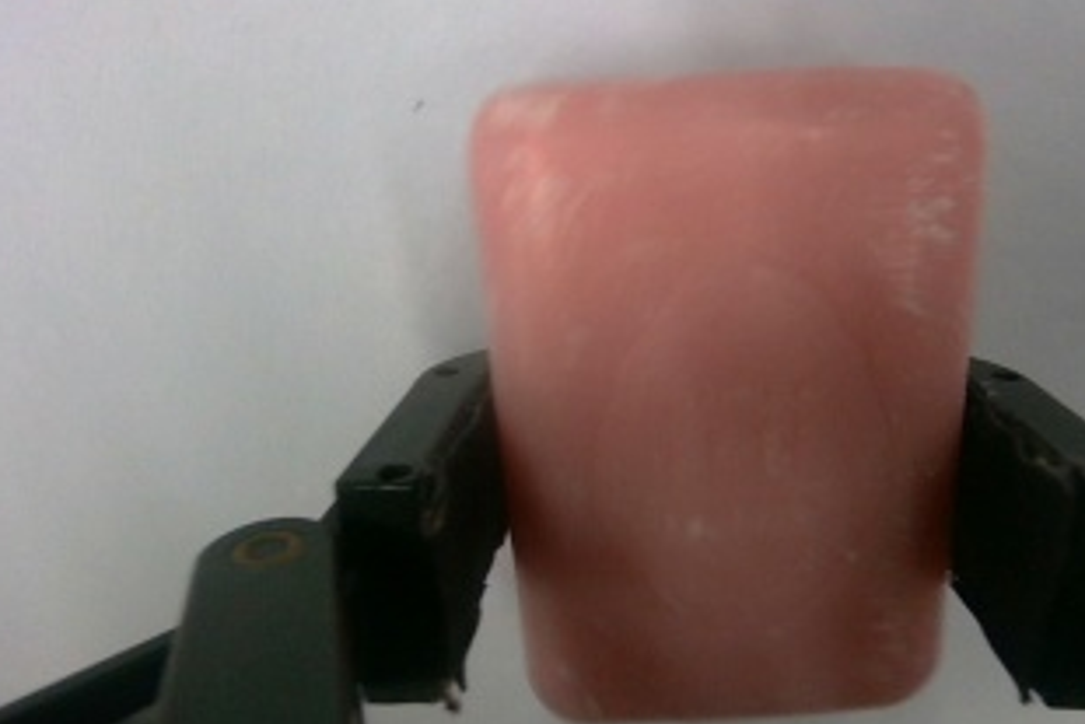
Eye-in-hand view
Report the longest visible dimension of the pink soap. Measure in centimetres. Format: JSON -> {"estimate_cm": 7}
What width must the gripper clear to close on the pink soap in centimetres? Format: JSON -> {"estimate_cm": 5}
Find the distance between the pink soap and the camera. Measure in centimetres. Format: JSON -> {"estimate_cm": 7}
